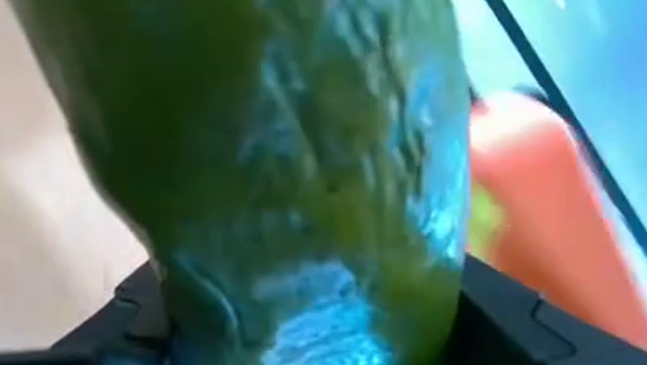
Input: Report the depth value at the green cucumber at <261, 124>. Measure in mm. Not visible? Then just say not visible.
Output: approximately 56 mm
